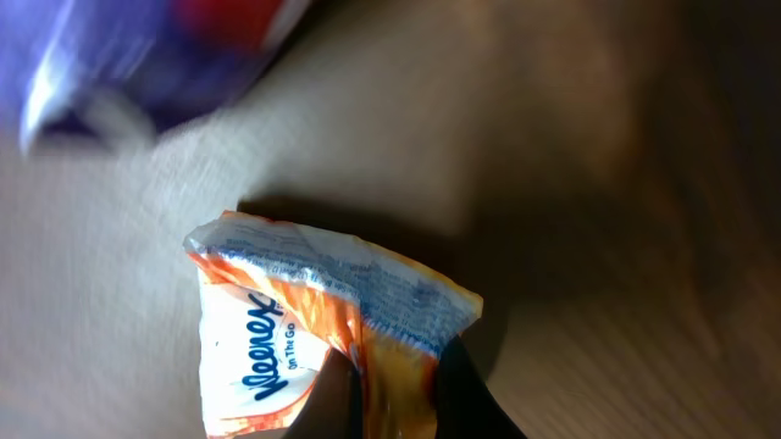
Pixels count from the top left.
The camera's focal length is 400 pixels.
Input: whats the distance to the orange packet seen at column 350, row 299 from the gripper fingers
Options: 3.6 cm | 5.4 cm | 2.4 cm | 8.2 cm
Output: 2.4 cm
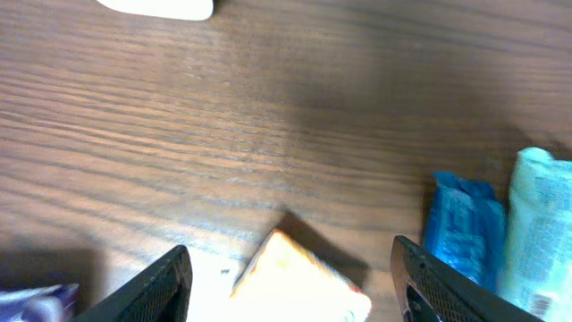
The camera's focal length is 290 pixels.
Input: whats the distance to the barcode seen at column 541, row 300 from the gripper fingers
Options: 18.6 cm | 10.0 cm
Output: 18.6 cm
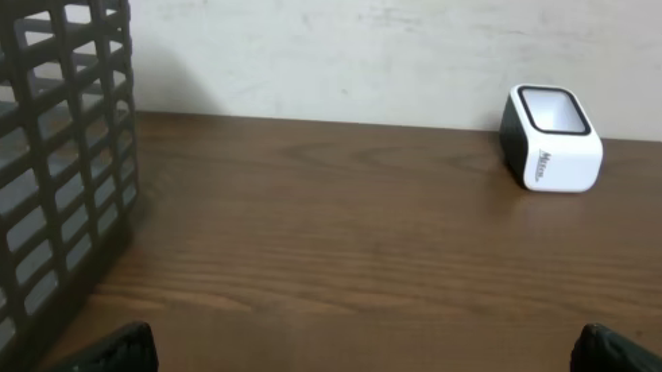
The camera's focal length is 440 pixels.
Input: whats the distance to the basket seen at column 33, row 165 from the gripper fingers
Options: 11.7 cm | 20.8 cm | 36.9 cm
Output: 20.8 cm
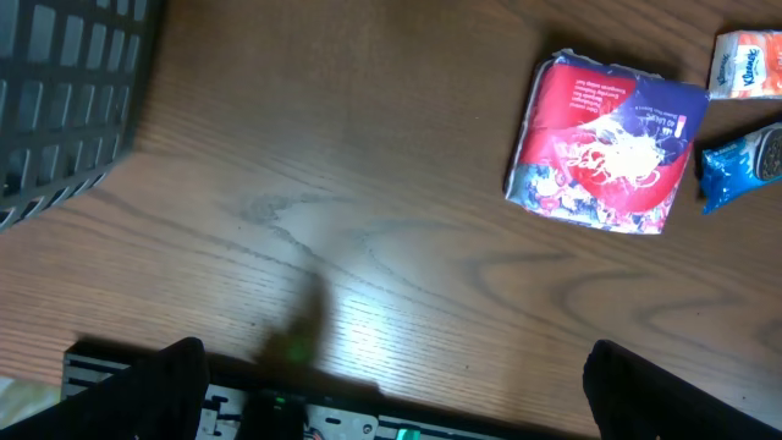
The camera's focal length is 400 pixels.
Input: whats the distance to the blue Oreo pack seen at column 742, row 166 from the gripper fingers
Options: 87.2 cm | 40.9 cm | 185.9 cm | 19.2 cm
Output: 40.9 cm
